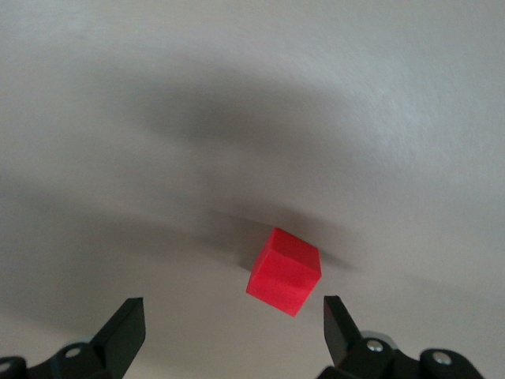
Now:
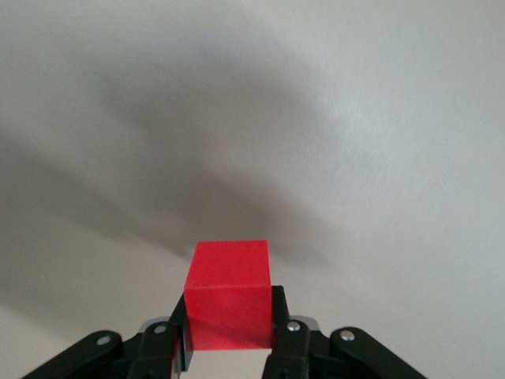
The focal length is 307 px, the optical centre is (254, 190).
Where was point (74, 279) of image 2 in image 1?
[171, 278]
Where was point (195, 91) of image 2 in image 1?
[237, 72]
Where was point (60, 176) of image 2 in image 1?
[140, 185]
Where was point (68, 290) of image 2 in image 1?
[169, 290]
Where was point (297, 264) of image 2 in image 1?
[377, 211]
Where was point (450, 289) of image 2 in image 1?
out of view
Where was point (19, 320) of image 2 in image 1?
hidden
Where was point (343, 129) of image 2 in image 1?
[387, 61]
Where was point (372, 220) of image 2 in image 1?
[443, 144]
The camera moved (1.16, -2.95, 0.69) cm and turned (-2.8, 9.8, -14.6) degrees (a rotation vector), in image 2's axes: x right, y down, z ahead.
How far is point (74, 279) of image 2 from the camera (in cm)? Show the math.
Same point in image 1: (171, 278)
Lens distortion: small
With the camera's turn undone = (171, 278) rotated by (2.8, -9.8, 14.6) degrees = (94, 236)
Disparity in y = 236 - 279 = -43 px
Pixels from centre = 236 - 190 = 46 px
Depth = (focal length · move down - pixels from centre · move ahead) / disparity = (307 · (-2.95) - 46 · 0.69) / (-43) = (-905.65 - 31.74) / (-43) = -937.39 / (-43) = 21.8 cm
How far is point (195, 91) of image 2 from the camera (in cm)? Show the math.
Same point in image 1: (237, 72)
Lens distortion: small
With the camera's turn undone = (237, 72) rotated by (2.8, -9.8, 14.6) degrees = (217, 45)
Disparity in y = 45 - 91 = -46 px
Pixels from centre = 45 - 190 = -145 px
Depth = (focal length · move down - pixels from centre · move ahead) / disparity = (307 · (-2.95) - (-145) · 0.69) / (-46) = (-905.65 - (-100.05)) / (-46) = -805.6 / (-46) = 17.5 cm
